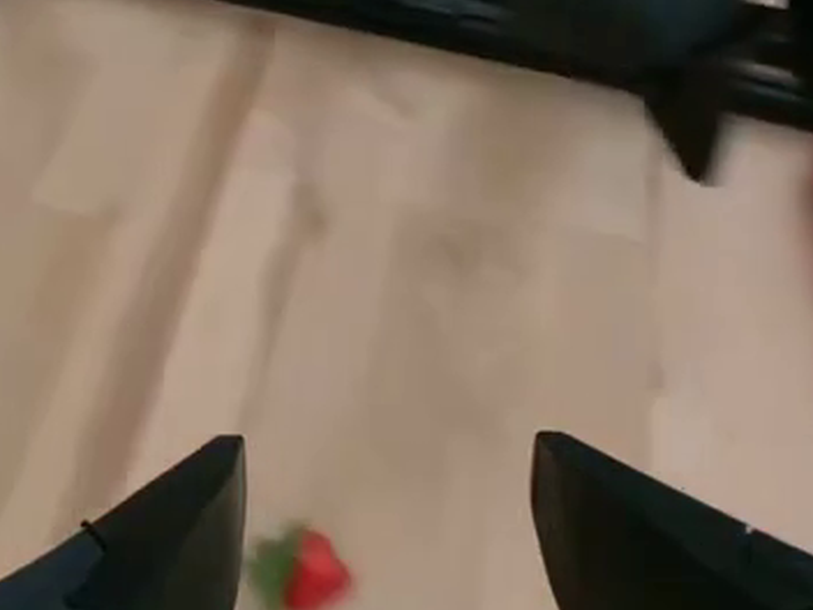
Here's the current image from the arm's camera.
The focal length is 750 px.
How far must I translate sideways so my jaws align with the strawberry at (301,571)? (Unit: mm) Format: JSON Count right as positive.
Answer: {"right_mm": -16}
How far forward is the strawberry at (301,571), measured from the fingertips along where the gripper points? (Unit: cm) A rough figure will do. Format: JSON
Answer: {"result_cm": 14}
